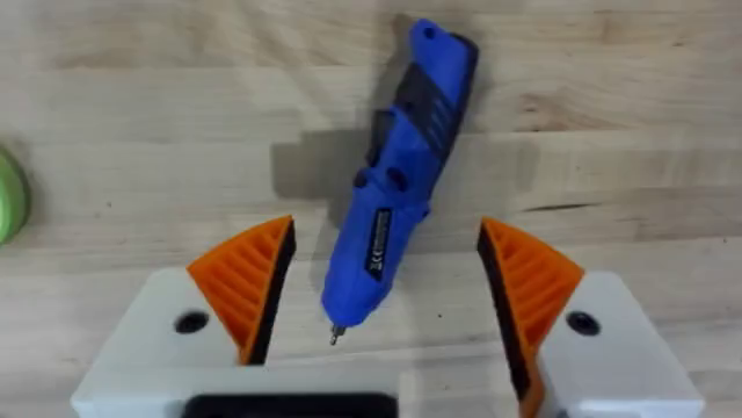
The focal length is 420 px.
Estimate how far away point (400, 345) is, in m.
0.366
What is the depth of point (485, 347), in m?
0.377
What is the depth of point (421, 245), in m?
0.330
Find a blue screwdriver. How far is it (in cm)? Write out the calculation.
Position in the image: (415, 127)
Edge pixels: (356, 174), (430, 199)
Size in pixels = sqrt((430 - 356)^2 + (199 - 174)^2) = 78 px
Real size ≈ 5.0 cm
Depth = focal length * real size / size in pixels = 420 * 5.0 / 78 = 26.9 cm
